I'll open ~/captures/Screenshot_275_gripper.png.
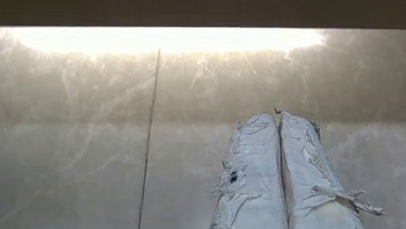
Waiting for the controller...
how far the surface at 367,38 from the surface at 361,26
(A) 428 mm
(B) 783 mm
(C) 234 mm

C

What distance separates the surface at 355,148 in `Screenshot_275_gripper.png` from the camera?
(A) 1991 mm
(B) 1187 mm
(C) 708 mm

C

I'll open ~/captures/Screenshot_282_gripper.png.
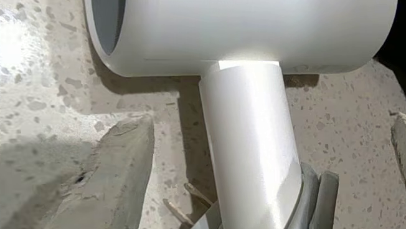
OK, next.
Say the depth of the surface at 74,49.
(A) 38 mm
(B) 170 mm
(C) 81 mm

B

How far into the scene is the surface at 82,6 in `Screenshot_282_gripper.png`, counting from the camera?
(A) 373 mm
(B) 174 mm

B

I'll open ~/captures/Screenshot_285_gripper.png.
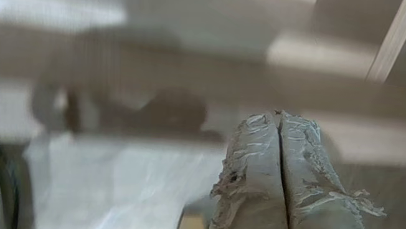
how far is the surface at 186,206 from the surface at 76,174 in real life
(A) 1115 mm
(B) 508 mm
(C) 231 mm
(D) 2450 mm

C

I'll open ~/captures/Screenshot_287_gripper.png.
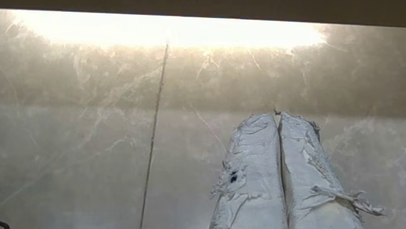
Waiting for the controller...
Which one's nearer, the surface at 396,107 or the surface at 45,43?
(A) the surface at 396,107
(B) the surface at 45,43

A

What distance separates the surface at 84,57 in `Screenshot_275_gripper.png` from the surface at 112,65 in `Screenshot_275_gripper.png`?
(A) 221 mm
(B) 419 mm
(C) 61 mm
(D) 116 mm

C

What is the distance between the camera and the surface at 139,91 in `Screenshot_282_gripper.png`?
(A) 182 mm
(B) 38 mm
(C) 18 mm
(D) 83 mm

A

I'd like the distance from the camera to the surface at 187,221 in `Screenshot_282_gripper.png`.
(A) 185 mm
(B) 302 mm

A

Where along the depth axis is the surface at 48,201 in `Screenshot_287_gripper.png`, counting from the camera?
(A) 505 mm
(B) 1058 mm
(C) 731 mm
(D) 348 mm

C

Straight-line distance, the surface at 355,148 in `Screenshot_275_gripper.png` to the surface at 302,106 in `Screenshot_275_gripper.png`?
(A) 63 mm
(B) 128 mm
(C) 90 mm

B

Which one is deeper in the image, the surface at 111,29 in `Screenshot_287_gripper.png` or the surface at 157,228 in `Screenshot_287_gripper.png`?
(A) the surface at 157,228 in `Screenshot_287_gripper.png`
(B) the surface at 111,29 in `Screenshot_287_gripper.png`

B

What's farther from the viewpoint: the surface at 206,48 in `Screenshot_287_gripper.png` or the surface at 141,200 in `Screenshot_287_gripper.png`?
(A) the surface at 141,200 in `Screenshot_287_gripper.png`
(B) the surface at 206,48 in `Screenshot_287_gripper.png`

B

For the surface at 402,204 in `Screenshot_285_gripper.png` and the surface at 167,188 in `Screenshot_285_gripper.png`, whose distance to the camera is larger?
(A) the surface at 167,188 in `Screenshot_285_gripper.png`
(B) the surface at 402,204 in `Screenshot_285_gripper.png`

A

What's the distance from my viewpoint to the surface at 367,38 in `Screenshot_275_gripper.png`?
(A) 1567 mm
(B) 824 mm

B

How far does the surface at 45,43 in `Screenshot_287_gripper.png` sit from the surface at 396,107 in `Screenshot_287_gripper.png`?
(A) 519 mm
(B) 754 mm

B

